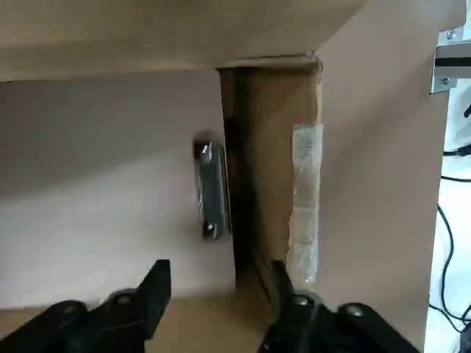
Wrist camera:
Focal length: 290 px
Does the pale sheet @ column 96, row 184 appear on the right-hand side relative to the gripper? (Y/N)

N

Find the gripper-frame vertical offset from the pointing axis to the pale sheet @ column 96, row 184. Report lengths in centimeters. Use a full sentence.

Seen from the wrist camera, the pale sheet @ column 96, row 184 sits off the gripper axis vertically, at 3 centimeters up.

Along the direction of approach, how far does the pale sheet @ column 96, row 184 lie ahead of the tips? Report lengths in centimeters. Use a full sentence.

The axial distance from the jaws to the pale sheet @ column 96, row 184 is 10 centimeters.

